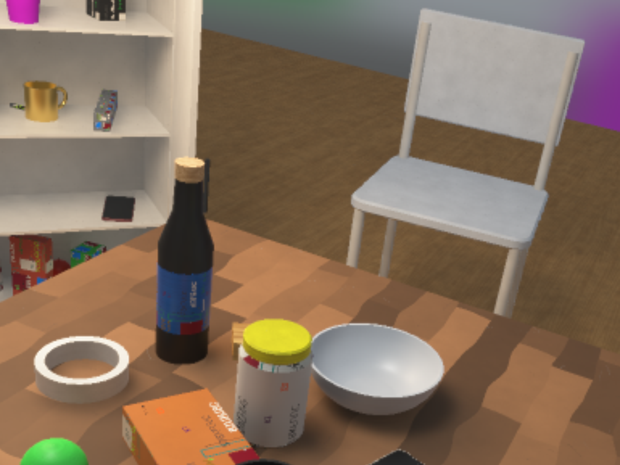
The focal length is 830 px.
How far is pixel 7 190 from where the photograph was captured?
2.285 meters

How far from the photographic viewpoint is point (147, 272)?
3.780ft

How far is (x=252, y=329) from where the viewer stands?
815 millimetres

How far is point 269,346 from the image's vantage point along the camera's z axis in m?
0.787

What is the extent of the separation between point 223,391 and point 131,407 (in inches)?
5.20

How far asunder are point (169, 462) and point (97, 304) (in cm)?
37.0

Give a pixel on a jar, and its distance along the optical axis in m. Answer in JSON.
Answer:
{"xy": [272, 382], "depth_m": 0.788}

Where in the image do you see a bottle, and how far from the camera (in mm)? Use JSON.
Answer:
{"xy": [184, 271], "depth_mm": 904}

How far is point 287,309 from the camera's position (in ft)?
3.607

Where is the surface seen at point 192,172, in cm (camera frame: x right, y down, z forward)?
(-12.0, -6.0, 87.8)

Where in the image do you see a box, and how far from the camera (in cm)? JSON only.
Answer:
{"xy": [186, 462], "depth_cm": 73.6}

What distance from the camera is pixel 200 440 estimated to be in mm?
767

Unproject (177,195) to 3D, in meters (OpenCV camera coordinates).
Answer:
(-0.137, -0.038, 0.890)

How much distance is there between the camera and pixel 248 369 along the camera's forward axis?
2.605 feet

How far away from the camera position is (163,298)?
36.43 inches
